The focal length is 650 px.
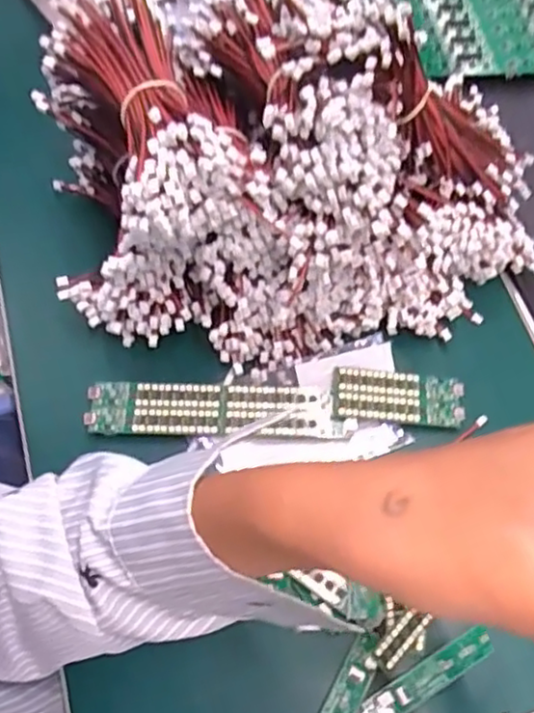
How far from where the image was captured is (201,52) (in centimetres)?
41.3

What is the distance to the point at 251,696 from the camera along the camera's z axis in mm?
350

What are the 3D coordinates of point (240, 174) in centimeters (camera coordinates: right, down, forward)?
(-1.3, -9.6, 35.8)

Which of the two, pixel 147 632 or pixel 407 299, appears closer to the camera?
pixel 147 632

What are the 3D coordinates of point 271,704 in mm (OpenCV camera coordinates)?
(3, 193, 348)

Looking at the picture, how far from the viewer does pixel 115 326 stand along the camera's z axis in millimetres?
440

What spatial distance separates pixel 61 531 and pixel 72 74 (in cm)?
26.3

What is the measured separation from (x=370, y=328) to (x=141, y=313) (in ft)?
0.488

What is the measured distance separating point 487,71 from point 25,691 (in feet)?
1.765

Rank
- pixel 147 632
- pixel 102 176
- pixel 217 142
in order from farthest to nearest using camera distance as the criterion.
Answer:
pixel 102 176, pixel 217 142, pixel 147 632

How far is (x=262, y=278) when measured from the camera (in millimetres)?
414

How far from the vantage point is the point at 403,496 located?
6.90 inches

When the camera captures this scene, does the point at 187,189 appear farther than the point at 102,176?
No

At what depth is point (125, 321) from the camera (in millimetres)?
436

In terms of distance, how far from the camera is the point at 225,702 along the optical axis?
13.78 inches

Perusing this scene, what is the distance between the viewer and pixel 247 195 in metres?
0.367

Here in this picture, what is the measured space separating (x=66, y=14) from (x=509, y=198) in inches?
11.39

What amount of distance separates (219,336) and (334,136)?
145 millimetres

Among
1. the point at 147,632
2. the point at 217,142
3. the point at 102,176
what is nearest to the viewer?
the point at 147,632

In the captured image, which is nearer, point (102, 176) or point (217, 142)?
point (217, 142)

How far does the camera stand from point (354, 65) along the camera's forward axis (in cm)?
34.4

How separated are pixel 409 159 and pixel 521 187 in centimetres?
7.8

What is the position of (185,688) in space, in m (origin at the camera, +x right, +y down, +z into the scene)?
(-0.044, 0.183, 0.352)
